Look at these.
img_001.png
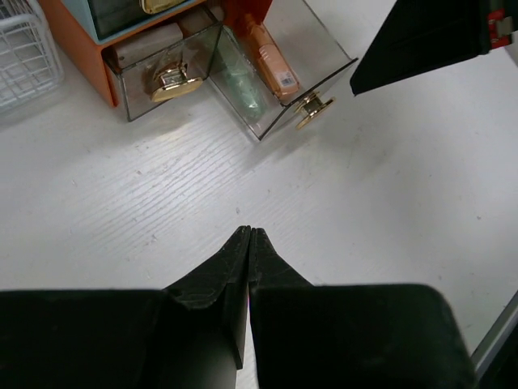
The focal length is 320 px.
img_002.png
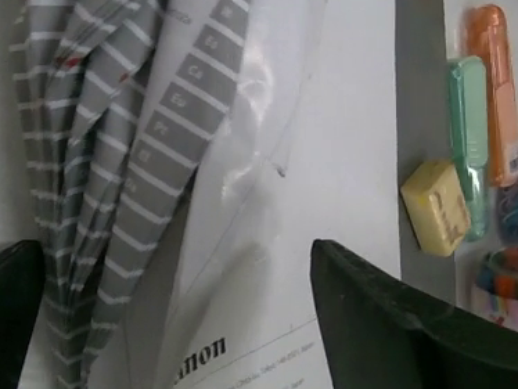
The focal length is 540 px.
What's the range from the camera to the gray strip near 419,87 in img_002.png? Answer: 9.6 inches.
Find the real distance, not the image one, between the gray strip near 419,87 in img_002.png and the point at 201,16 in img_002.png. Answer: 5.8 inches.
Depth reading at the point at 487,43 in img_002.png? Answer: 10.3 inches.
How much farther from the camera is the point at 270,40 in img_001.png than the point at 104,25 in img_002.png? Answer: 6.8 inches.
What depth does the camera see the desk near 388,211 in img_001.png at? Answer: 12.1 inches.
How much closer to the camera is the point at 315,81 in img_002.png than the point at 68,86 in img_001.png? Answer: 1.6 inches.
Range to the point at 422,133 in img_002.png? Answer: 9.7 inches.
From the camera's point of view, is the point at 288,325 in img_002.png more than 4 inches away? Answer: Yes.
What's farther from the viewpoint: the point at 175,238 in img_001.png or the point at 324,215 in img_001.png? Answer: The point at 324,215 in img_001.png.
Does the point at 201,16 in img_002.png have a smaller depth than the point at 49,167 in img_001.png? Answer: Yes.
